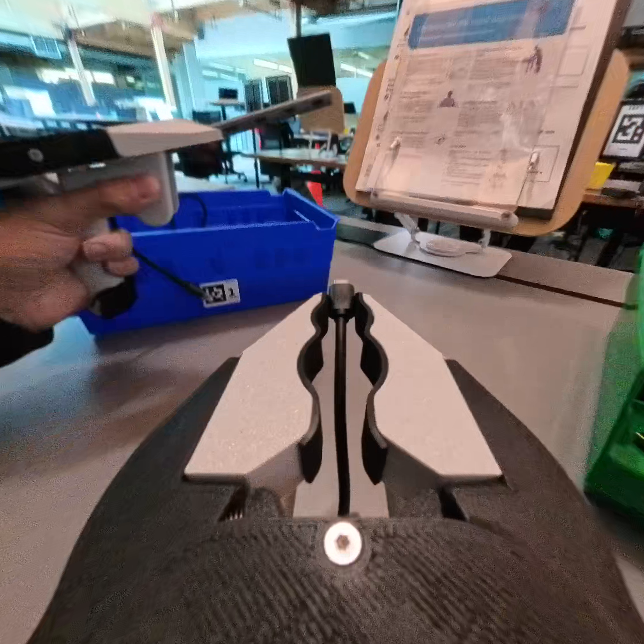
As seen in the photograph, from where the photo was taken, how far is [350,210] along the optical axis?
3964 millimetres

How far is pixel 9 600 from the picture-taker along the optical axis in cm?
15.7

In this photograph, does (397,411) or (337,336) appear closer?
(397,411)

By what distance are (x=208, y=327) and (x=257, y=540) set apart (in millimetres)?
328

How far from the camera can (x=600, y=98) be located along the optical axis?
364 mm

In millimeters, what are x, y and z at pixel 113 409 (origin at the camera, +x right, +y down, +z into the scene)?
(-162, 69, 257)

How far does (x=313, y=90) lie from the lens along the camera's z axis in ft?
6.102

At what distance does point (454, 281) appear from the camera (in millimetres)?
471

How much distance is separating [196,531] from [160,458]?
0.062ft

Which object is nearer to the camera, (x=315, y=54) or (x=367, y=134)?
(x=367, y=134)

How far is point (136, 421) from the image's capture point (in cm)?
24.7

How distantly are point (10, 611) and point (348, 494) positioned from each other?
0.547 ft

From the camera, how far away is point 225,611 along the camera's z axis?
4.3 cm

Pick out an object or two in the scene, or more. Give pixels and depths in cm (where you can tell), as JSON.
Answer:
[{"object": "grey table", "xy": [475, 335], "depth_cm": 34.4}, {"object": "blue bin", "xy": [232, 250], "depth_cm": 34.0}, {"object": "black cable plug", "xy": [339, 291]}, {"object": "hub", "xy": [276, 110], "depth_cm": 22.2}, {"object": "document stand", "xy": [475, 113], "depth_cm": 43.0}]

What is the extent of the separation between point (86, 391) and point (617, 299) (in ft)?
2.105

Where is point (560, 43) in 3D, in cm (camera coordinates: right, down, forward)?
(30.6, -35.6, 38.4)

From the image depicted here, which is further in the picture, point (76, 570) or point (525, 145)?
point (525, 145)

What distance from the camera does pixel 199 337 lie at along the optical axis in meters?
0.342
